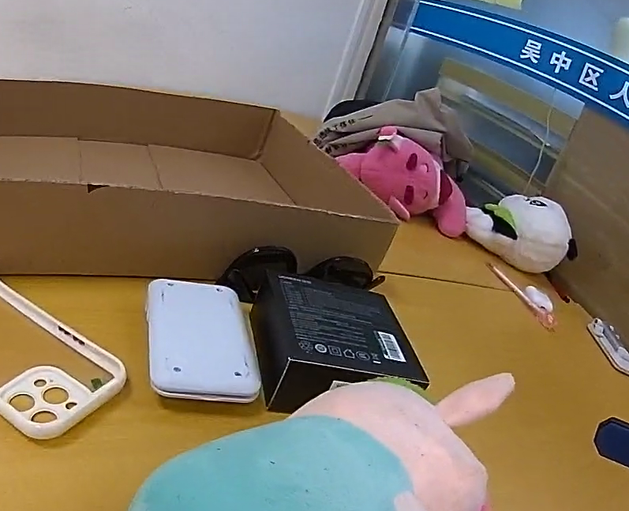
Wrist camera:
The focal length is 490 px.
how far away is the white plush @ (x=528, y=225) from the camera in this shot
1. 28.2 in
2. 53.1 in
1. 28.2 in
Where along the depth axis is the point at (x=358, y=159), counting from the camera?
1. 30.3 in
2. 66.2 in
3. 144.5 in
1. 30.3 in
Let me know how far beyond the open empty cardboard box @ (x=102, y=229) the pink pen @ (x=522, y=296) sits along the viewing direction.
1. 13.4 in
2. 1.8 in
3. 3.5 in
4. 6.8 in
1. 13.4 in
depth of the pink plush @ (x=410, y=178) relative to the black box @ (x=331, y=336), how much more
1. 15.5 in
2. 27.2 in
1. 15.5 in
